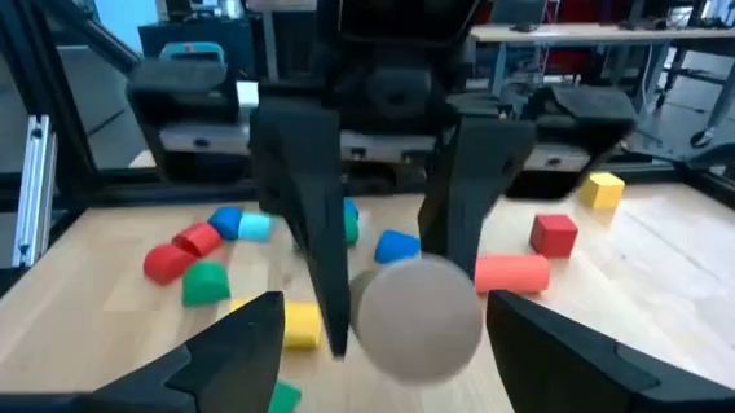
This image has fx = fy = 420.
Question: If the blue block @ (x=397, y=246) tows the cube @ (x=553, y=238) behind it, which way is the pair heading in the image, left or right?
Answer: left

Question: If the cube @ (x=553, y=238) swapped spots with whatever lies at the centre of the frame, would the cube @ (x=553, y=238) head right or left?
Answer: left

